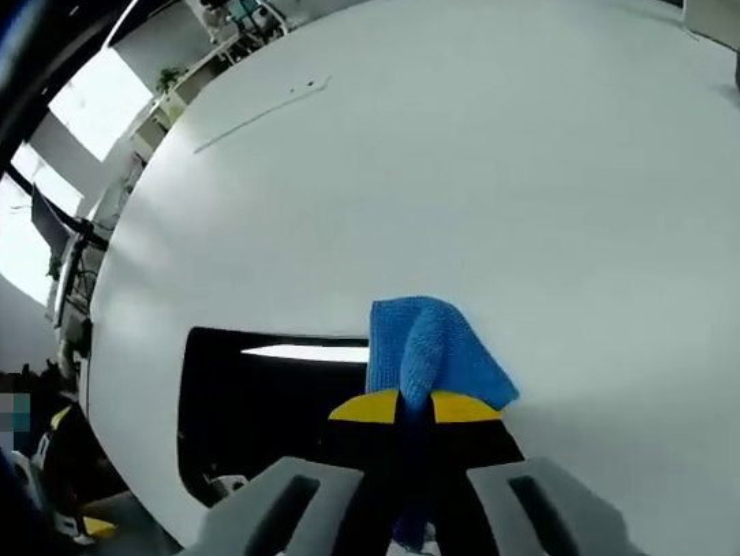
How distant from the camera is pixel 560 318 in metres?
0.119

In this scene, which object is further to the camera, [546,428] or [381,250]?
[381,250]

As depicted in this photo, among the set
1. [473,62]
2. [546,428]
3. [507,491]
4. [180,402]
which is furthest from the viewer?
[473,62]

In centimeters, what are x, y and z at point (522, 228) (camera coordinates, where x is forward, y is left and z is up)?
(14.5, -8.6, 2.7)

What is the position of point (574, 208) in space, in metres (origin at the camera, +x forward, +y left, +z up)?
(0.135, -0.120, 0.040)

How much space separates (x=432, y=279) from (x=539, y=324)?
6.3 cm

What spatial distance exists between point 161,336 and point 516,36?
1.742ft

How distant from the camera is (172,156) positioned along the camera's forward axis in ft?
1.517

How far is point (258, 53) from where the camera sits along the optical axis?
0.605 metres

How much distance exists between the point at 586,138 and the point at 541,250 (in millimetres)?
108

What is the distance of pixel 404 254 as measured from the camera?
0.167 metres

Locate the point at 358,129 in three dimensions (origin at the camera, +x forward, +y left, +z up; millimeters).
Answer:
(235, 13, 134)

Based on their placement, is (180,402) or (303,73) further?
(303,73)

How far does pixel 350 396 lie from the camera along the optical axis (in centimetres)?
14.1

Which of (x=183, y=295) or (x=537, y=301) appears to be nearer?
(x=537, y=301)

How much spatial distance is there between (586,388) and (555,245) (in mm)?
79

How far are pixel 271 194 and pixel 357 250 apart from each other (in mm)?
117

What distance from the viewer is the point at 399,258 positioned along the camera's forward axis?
16.7cm

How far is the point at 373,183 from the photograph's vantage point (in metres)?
0.199

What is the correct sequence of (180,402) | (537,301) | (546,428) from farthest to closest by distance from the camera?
(180,402) → (537,301) → (546,428)

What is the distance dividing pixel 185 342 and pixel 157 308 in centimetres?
8.7

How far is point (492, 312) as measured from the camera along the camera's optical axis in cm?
13.5

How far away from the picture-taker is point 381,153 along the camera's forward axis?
0.688 ft
